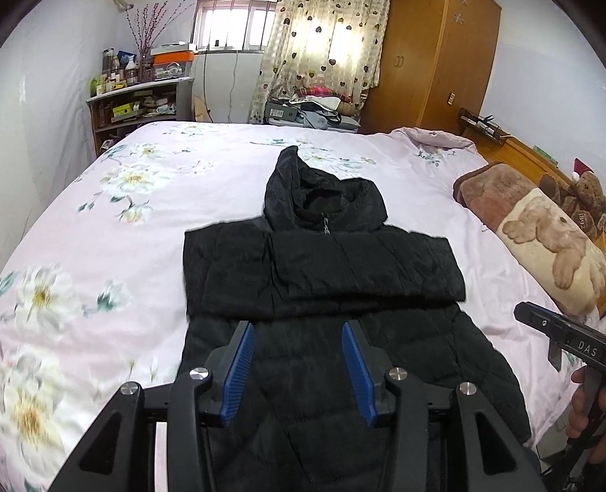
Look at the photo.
Q1. the depth at pixel column 215, row 462?
A1. roughly 14.9 cm

Q2. Need depth of pixel column 417, row 130 from the camera.
A2. roughly 119.7 cm

Q3. What's the camera depth reading for pixel column 143, row 141?
A3. roughly 70.9 cm

Q4. Find the distance between pixel column 207, row 295 and the camera.
A4. roughly 29.2 cm

Q5. Of the two, pixel column 468, row 346 and pixel column 364, row 172, which is closest to the camera?
A5. pixel column 468, row 346

Q6. Camera-to-pixel column 368, row 90 range?
A6. roughly 172.2 cm

